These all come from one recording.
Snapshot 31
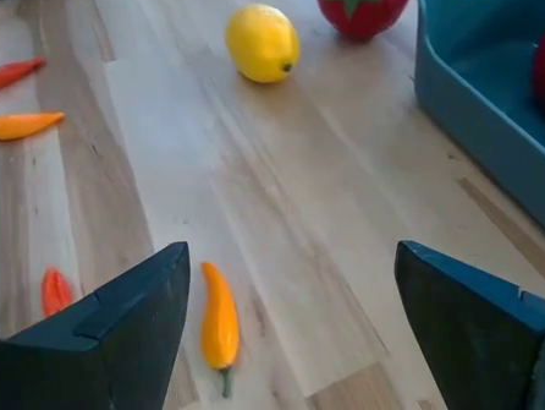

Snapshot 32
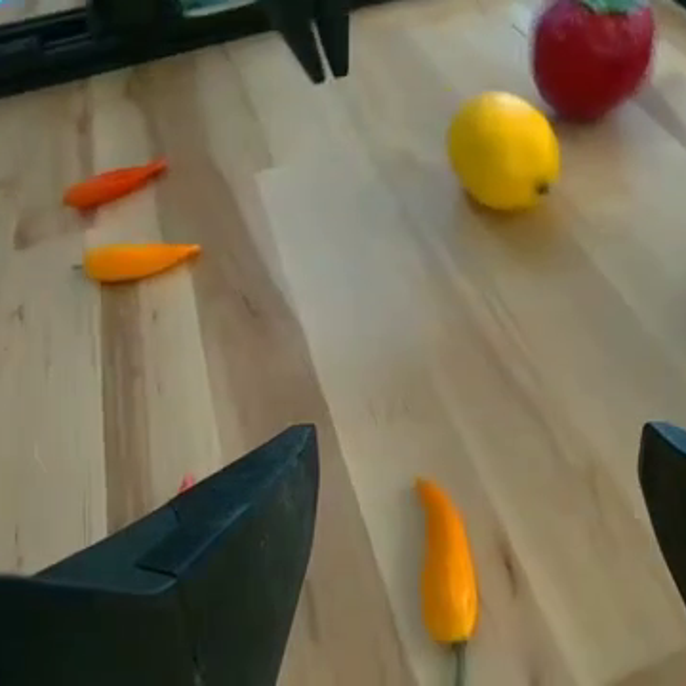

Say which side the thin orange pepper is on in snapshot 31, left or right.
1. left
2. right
1
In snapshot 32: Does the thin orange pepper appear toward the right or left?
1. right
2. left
1
